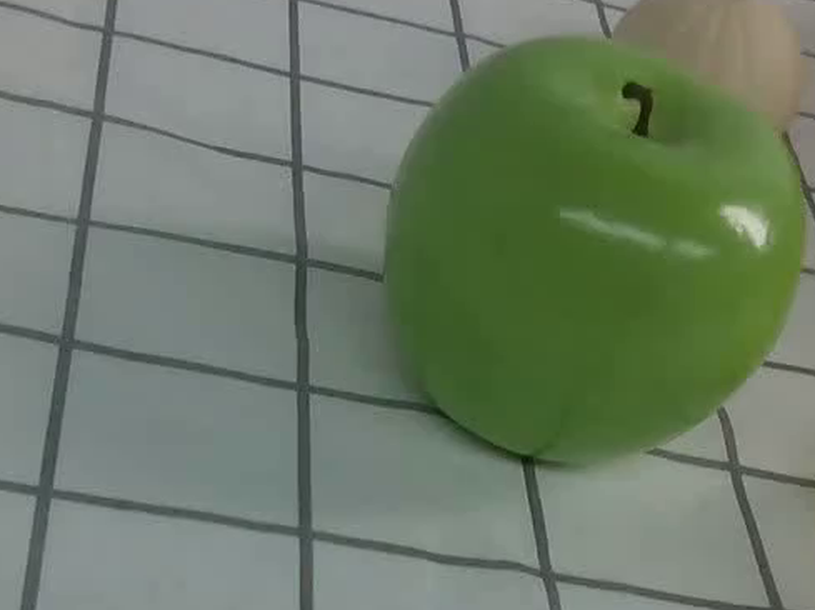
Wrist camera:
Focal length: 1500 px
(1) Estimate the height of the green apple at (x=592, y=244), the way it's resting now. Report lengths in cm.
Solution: roughly 7.1cm
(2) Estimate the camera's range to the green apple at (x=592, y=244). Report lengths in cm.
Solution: roughly 26.3cm
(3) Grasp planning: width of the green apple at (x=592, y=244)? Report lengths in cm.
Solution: roughly 7.7cm
